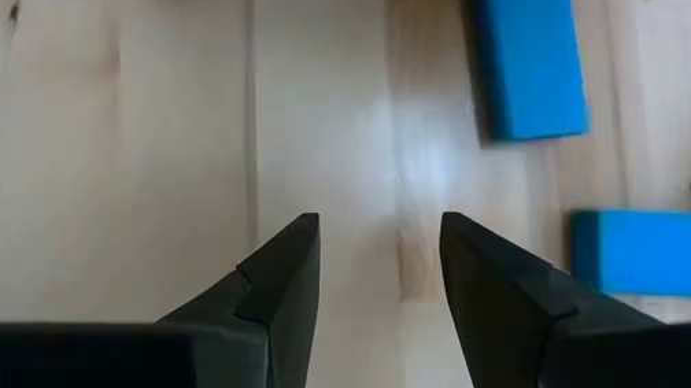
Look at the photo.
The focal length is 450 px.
- Would you say the thin blue block located at (687, 255) is less than 7.4 in from the gripper's fingertips? Answer yes or no.
= Yes
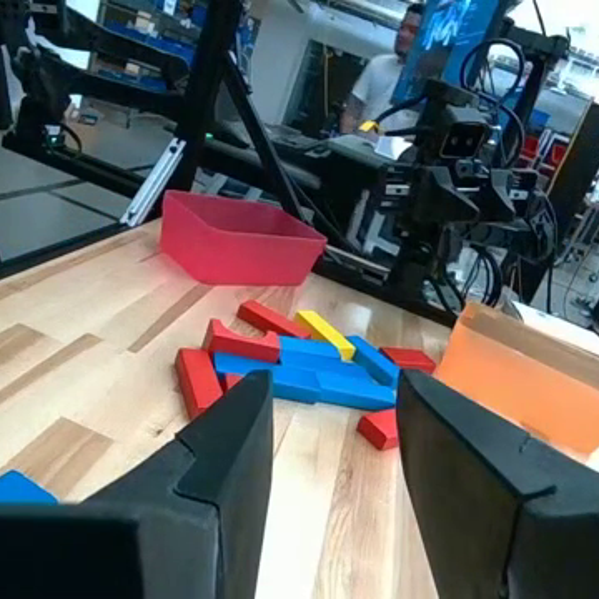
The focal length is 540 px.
- Would you say the red block located at (257, 315) is less than 10 in from the gripper's fingertips? Answer yes or no.
= No
